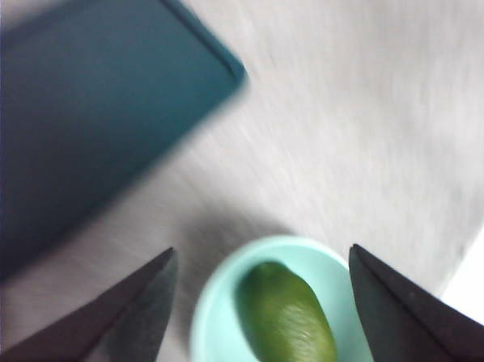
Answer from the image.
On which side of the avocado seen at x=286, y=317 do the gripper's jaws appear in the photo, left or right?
left
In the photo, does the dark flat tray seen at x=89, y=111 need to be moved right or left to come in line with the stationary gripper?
right
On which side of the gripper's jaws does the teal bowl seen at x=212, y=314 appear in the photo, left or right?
left
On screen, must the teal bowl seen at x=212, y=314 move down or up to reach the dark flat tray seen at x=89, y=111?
up
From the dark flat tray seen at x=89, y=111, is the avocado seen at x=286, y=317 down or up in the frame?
down
